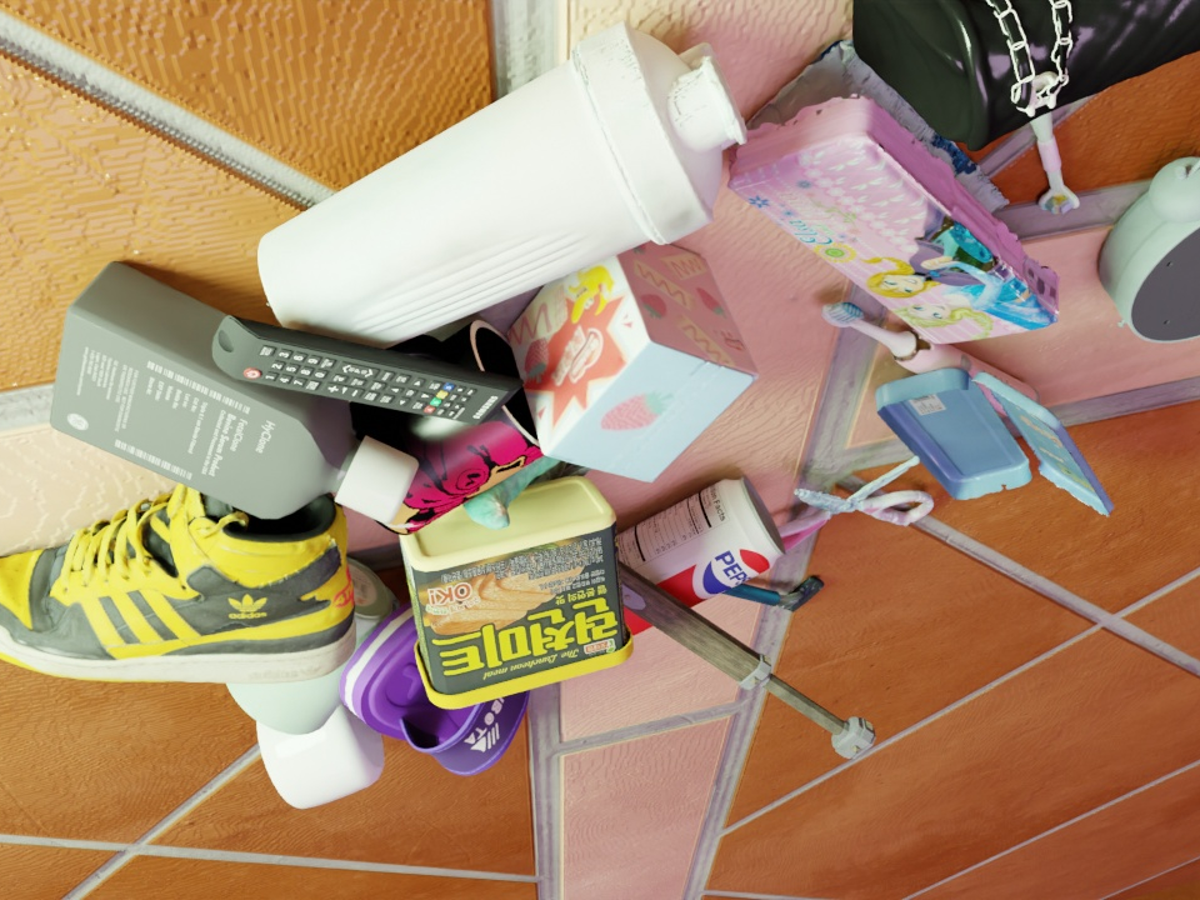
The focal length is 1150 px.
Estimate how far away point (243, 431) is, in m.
0.540
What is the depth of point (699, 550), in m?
0.780
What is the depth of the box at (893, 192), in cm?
61.7
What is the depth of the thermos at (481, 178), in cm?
51.9
